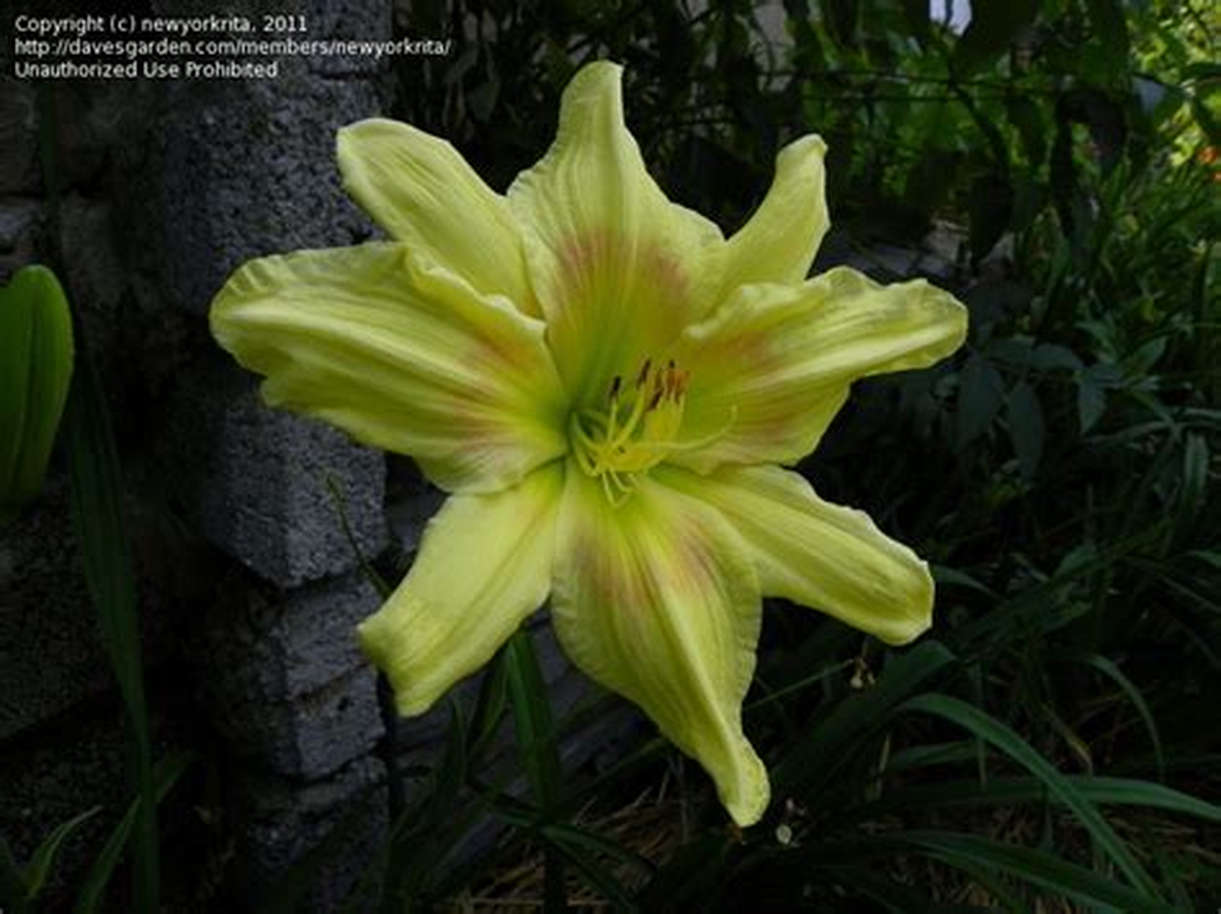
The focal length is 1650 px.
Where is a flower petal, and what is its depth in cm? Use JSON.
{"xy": [665, 621], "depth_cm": 35.6}
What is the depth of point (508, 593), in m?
0.345
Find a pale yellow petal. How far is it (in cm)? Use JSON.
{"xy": [400, 359], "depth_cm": 33.9}
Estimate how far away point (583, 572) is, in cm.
36.0
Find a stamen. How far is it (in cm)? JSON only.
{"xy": [634, 428], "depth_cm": 38.3}
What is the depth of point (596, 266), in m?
0.373
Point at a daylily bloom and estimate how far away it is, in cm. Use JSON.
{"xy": [598, 413], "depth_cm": 39.1}
